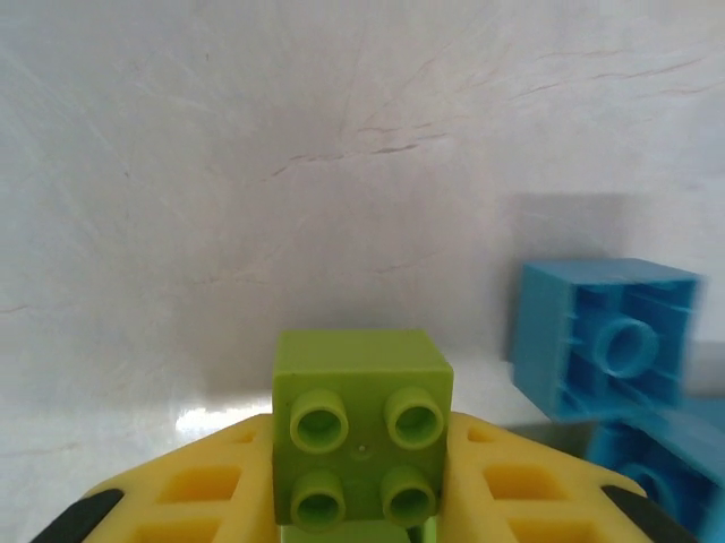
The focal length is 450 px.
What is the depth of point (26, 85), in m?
0.085
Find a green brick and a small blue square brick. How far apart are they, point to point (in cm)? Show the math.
Green brick: pixel (360, 396), depth ~ 7.5 cm
Small blue square brick: pixel (600, 336), depth ~ 9.3 cm
Difference across the image ~ 5.1 cm
Depth difference = 9.3 - 7.5 = 1.8 cm
Straight-line distance = sqrt(difference across the image**2 + depth difference**2) = sqrt(5.1**2 + 1.8**2) = 5.4 cm
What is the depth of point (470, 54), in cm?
9.7
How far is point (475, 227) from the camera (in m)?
0.107
